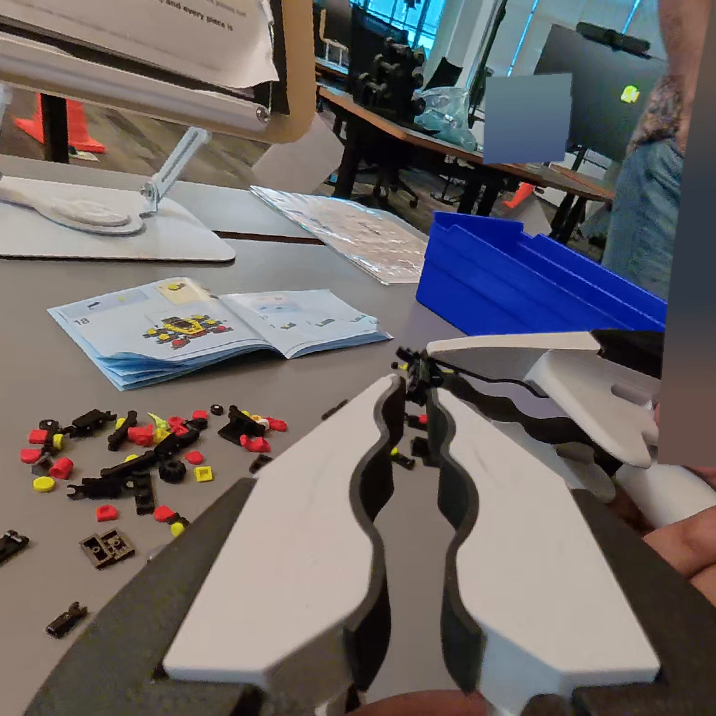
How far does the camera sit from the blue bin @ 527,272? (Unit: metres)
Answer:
0.511 m
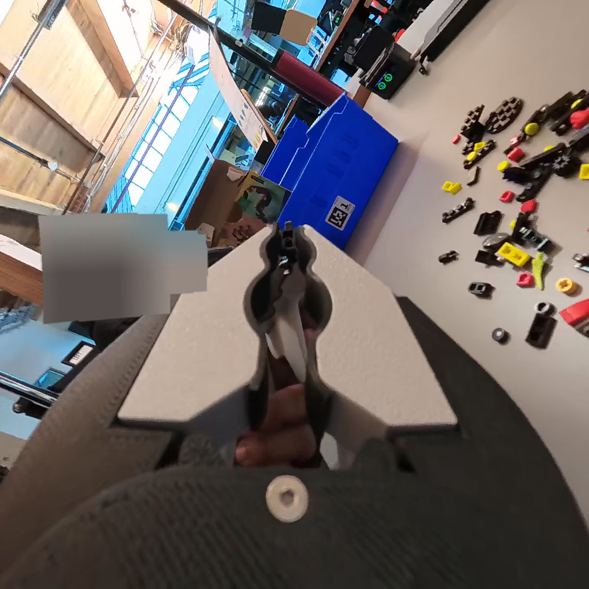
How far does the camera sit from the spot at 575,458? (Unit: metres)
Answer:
0.149 m
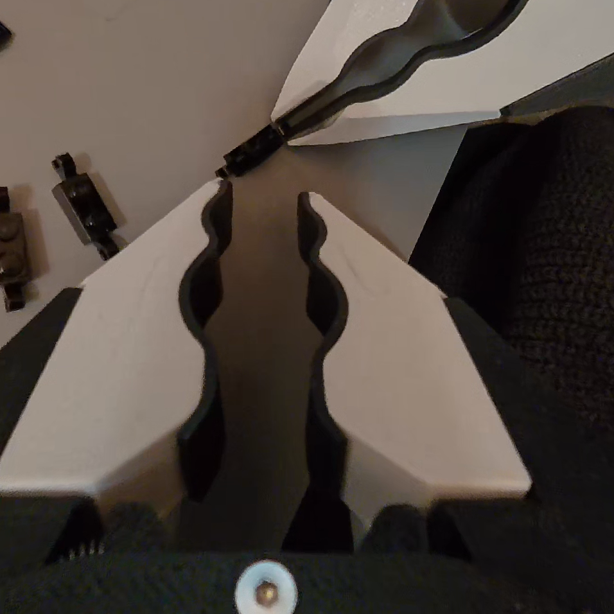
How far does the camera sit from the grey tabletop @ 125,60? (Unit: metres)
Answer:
0.135 m
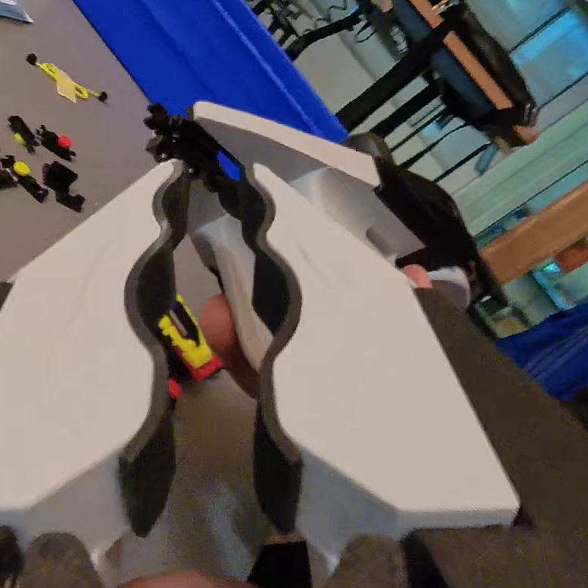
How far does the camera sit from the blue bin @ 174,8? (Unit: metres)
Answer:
0.492 m
